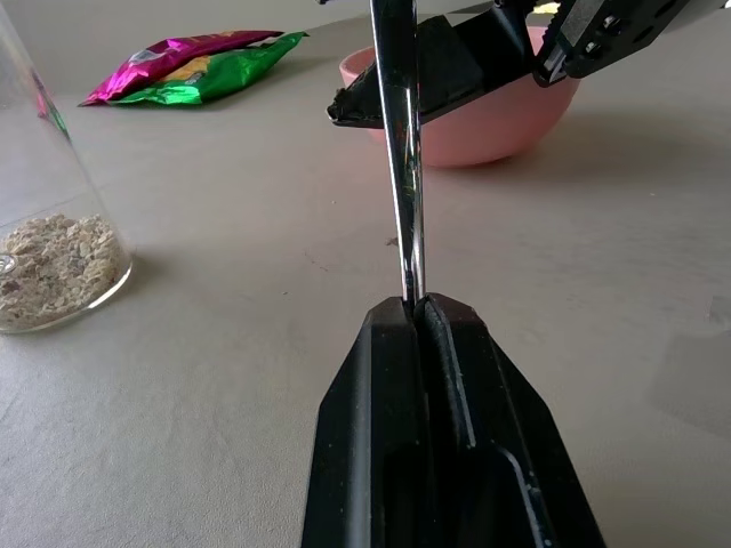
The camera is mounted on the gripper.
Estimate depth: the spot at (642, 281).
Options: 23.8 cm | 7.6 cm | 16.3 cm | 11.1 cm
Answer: 16.3 cm
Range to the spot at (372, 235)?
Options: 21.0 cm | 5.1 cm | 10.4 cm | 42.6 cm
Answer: 21.0 cm
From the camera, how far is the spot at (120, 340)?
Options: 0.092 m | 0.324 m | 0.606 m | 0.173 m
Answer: 0.173 m
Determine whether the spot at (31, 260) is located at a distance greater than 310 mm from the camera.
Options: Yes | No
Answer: No
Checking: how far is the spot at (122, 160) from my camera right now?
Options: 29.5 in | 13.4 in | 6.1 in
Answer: 13.4 in
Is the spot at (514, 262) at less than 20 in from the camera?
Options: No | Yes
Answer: Yes
